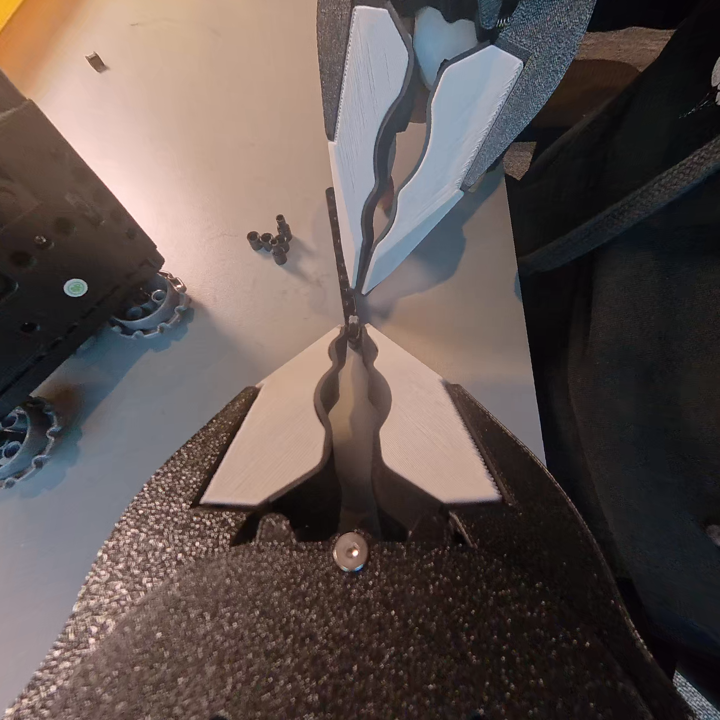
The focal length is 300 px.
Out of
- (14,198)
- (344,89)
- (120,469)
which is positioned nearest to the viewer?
(14,198)

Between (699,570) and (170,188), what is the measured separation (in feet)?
1.061

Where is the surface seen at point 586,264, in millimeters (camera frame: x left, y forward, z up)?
(-114, 152, 48)

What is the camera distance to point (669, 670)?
0.174 metres

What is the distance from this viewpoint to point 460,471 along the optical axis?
0.070 metres

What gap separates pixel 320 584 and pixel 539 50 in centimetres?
16.0

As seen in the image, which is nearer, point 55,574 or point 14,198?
point 14,198

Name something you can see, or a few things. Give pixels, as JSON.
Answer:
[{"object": "small peg", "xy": [353, 325]}]

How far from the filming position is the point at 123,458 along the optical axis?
5.70 inches

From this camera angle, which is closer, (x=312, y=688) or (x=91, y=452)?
(x=312, y=688)

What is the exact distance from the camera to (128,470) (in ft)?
0.470

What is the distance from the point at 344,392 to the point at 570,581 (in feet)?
0.379

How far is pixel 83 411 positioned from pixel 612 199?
0.920 feet

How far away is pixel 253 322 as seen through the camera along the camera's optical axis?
16.7 cm

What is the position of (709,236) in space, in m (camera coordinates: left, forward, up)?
(-0.125, 0.108, 0.044)

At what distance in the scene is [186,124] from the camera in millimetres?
210

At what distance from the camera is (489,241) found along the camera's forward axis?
18.5cm

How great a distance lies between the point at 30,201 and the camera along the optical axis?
0.304 ft
